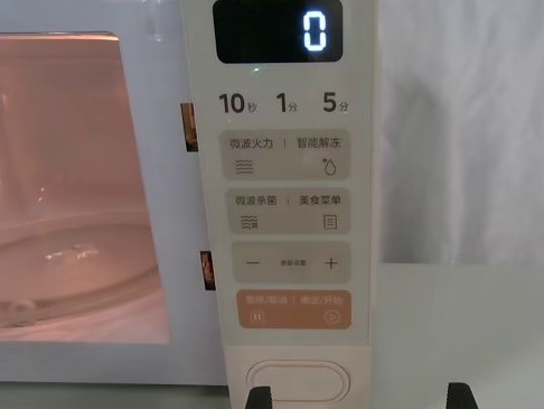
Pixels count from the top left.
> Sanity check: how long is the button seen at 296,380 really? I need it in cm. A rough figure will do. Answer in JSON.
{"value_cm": 6}
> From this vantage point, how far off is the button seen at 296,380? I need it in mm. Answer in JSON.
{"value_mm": 246}
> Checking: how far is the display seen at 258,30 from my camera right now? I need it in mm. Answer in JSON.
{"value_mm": 179}
